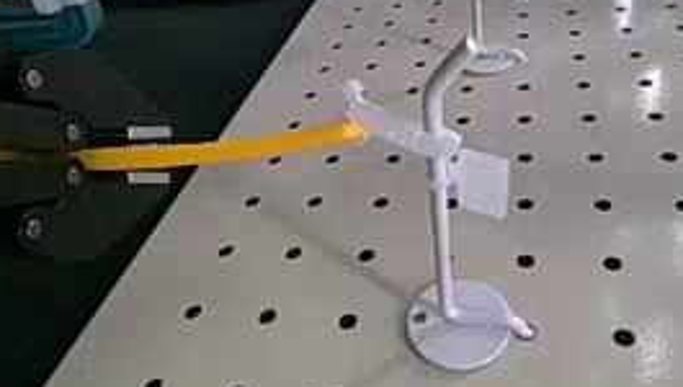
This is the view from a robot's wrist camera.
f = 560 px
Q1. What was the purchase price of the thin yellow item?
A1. The price of the yellow item cannot be determined from the photo.

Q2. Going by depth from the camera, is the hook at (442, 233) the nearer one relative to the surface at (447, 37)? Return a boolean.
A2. True

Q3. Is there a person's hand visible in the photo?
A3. No, none is visible.

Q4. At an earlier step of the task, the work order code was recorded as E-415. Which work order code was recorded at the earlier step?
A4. The recorded work order code was E-415.

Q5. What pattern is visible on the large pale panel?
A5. The panel has a regular grid of dark round holes.

